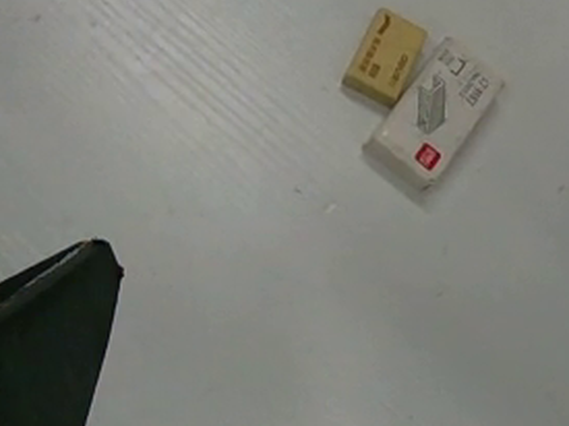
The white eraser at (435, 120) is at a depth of 12.0 inches.
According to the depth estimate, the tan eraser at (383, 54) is 12.2 inches from the camera.
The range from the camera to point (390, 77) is 12.1 inches.
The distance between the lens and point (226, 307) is 11.7 inches.
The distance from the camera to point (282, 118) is 12.2 inches.
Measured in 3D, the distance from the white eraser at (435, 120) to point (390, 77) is 1.0 inches.
